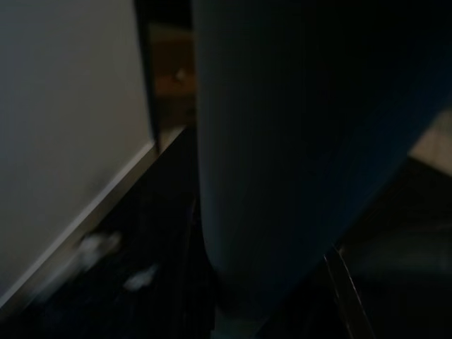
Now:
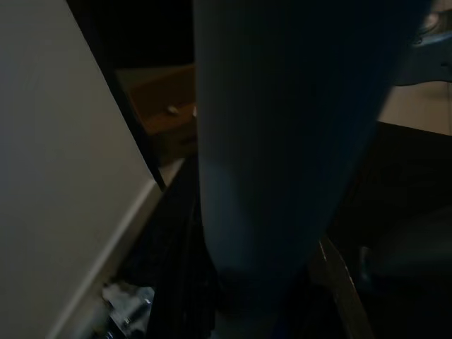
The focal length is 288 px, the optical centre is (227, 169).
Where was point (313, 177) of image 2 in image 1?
on the gripper
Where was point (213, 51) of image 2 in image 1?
on the gripper
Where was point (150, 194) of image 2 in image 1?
[146, 155]
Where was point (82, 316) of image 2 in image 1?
[58, 262]
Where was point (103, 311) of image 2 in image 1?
[77, 263]
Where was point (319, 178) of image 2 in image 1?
on the gripper
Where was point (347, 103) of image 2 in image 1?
on the gripper
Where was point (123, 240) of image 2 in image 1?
[110, 196]
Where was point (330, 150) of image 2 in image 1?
on the gripper
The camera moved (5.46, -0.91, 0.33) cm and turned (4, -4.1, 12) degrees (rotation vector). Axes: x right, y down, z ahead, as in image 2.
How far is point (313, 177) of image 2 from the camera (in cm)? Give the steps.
Same point in image 1: it moves with the camera, so can't triangulate
Depth ≈ 5.2 cm
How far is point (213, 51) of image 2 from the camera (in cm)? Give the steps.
Same point in image 1: it moves with the camera, so can't triangulate
Depth ≈ 4.5 cm
